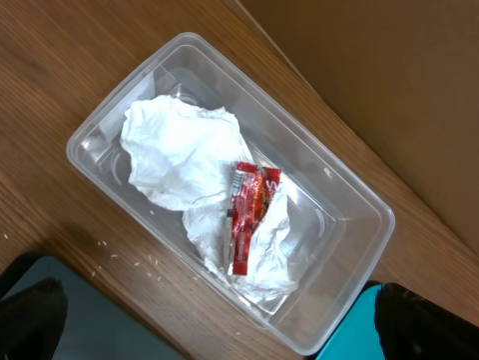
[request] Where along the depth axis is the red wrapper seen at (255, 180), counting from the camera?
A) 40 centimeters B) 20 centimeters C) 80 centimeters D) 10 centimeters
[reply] A
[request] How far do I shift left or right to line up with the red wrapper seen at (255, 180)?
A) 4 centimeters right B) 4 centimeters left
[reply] A
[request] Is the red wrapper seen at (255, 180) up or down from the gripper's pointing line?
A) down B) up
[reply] A
